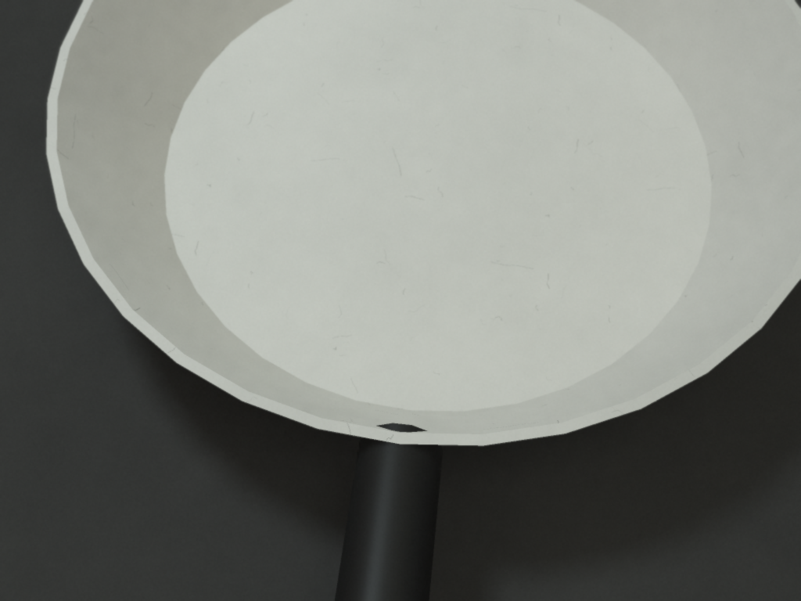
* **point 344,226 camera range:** 13 inches
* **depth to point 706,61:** 14 inches
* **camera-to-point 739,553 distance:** 11 inches
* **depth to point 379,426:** 10 inches
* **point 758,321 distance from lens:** 11 inches
